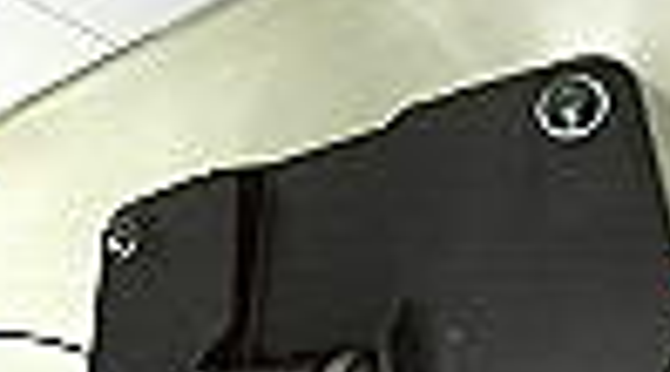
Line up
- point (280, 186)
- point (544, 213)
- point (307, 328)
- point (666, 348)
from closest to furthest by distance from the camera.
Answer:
1. point (666, 348)
2. point (544, 213)
3. point (307, 328)
4. point (280, 186)

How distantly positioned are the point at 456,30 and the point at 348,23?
18.8cm

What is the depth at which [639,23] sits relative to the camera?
75.3 cm

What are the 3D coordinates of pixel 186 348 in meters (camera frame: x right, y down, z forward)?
(-0.160, 0.175, 0.648)

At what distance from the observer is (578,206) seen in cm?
47.6

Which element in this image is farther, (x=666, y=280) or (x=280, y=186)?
(x=280, y=186)

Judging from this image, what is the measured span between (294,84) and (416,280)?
1.887 ft

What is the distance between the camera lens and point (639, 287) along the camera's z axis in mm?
436

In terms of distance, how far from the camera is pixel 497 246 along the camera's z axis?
19.51 inches

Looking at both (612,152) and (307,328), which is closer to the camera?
(612,152)

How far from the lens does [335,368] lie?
1.520 ft

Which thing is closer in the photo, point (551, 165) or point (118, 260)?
point (551, 165)

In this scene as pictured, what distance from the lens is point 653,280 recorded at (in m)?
0.433

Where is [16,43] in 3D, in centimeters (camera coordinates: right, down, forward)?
(-55.3, -24.6, 110.4)

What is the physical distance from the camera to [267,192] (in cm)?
71.2

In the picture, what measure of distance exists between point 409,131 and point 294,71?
1.609ft

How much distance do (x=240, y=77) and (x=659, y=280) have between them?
2.667 ft

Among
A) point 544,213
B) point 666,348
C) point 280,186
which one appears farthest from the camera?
point 280,186

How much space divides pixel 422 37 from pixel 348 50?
0.416 feet

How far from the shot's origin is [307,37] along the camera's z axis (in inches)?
40.42

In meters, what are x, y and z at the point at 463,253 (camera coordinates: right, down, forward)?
(0.109, 0.057, 0.507)

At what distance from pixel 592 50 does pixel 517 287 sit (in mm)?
431

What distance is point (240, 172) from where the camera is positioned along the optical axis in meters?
0.704
